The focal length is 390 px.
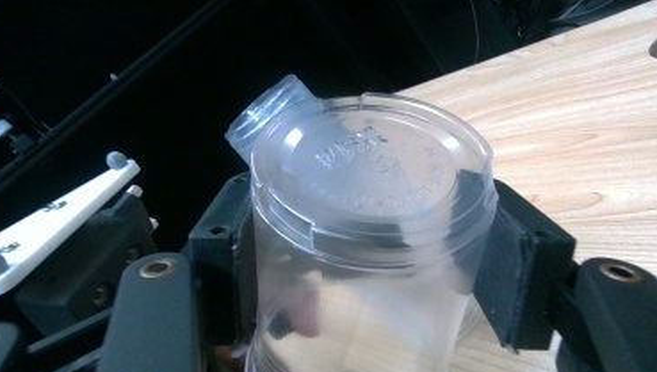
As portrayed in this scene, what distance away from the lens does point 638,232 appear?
0.714ft

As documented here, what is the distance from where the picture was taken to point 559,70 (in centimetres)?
38.2

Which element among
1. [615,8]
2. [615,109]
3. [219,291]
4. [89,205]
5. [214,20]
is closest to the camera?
[219,291]

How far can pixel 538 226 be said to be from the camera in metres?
0.075

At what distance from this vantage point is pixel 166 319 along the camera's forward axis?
0.180 feet

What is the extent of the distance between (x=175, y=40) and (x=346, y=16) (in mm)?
715

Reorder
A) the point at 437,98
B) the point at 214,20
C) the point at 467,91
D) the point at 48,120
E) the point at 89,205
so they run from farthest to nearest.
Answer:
the point at 214,20
the point at 48,120
the point at 437,98
the point at 467,91
the point at 89,205

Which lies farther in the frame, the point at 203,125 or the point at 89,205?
the point at 203,125

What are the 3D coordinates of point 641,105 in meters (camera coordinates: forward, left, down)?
(0.282, -0.228, -0.058)

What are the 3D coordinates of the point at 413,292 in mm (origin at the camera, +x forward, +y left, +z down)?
(75, -17, 21)

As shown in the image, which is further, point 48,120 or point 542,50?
point 48,120

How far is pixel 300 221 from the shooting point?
0.229ft

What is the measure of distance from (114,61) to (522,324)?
4.153ft

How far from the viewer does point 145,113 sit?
1026 millimetres

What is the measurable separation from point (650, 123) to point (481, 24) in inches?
53.93

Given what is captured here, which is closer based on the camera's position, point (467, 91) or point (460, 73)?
point (467, 91)

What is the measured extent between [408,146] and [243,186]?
3.9 centimetres

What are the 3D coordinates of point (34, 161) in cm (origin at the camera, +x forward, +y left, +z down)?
(88.4, 68.3, -5.8)

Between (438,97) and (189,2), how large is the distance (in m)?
1.013

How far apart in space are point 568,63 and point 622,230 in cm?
22.6

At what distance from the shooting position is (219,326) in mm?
77

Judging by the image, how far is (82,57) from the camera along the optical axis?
105.1cm

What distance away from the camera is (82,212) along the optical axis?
13.5 cm
